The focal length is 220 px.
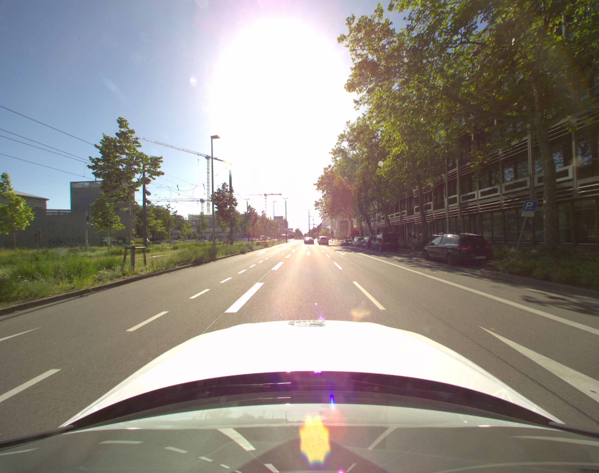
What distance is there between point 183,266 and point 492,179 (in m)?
26.4

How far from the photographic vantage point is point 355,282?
23.8 ft

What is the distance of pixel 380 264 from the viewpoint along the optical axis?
11931mm

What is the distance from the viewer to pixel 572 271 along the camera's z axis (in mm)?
6925

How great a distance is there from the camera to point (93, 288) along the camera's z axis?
20.4 feet

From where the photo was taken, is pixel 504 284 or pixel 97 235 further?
pixel 97 235

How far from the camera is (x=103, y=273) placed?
7.97m

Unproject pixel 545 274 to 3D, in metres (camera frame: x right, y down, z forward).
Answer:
(7.91, 1.27, 7.33)

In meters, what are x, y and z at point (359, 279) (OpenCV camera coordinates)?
(1.93, 1.52, 7.79)

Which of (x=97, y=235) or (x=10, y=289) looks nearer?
(x=10, y=289)

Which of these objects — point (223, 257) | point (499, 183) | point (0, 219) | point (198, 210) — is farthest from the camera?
point (198, 210)

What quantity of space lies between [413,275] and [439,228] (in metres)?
25.3

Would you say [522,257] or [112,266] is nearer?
[522,257]

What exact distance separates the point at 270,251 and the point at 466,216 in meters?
22.1

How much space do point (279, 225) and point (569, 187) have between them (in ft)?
171

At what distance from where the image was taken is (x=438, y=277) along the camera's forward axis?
317 inches

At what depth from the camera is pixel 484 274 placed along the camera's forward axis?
29.3 feet

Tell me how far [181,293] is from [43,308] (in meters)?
2.53

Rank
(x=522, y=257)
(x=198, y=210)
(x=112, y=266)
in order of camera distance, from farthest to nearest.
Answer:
(x=198, y=210)
(x=112, y=266)
(x=522, y=257)

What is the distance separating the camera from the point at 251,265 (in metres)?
11.7

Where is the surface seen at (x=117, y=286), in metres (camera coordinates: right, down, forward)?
(-5.59, 1.53, 6.71)

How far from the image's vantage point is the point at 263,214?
130 ft

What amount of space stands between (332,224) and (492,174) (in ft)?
179
